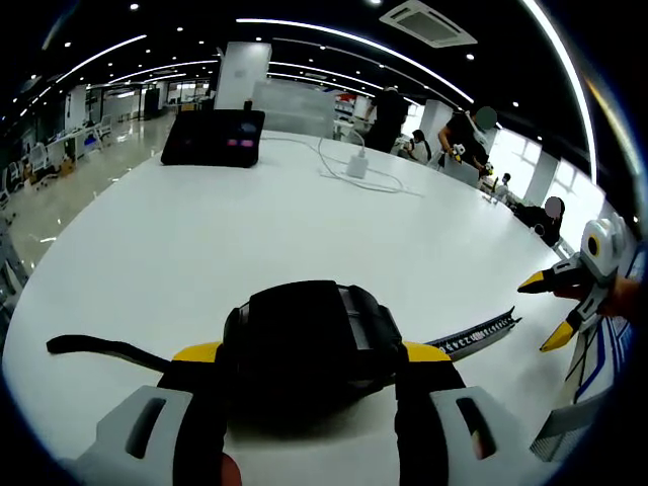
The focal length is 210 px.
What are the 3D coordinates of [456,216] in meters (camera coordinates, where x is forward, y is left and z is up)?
(0.505, -0.388, 0.081)

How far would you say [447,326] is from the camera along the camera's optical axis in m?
0.187

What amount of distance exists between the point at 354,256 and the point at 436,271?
124 mm

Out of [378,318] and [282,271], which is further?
[282,271]

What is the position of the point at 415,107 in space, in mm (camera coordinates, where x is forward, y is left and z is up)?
(5274, -3133, 4379)

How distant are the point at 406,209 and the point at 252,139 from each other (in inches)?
14.52

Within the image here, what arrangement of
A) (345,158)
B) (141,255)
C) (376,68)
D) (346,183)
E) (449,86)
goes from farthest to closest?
(376,68) → (449,86) → (345,158) → (346,183) → (141,255)

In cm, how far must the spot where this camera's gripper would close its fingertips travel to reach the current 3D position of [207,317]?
9.7

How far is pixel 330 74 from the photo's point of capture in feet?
16.281

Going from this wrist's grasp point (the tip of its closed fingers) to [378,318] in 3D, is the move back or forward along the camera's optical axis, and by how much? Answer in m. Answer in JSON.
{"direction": "back", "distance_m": 0.034}

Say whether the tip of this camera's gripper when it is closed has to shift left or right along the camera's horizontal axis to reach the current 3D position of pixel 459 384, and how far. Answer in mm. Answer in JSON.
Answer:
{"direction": "right", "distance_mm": 52}

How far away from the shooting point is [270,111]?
933 millimetres

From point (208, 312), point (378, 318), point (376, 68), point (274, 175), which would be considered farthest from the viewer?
point (376, 68)

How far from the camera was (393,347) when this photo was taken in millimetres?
75

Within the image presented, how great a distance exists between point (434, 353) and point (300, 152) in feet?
2.142

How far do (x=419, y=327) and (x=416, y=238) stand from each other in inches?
7.34

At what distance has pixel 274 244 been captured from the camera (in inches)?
9.45

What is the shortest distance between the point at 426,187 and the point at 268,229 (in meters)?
0.634

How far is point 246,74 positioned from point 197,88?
1.449m

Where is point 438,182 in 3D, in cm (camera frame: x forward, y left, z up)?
(85.3, -56.6, 29.1)

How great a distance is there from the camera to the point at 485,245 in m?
0.401

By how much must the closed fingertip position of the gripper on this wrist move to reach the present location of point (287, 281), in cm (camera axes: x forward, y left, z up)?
(8.5, 3.2, 2.4)

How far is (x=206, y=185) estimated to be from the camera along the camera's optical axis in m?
0.328

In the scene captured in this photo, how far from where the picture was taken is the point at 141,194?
268 mm

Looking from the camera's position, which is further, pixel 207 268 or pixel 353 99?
pixel 353 99

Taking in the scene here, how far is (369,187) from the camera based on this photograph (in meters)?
0.478

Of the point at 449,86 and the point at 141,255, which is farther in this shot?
the point at 449,86
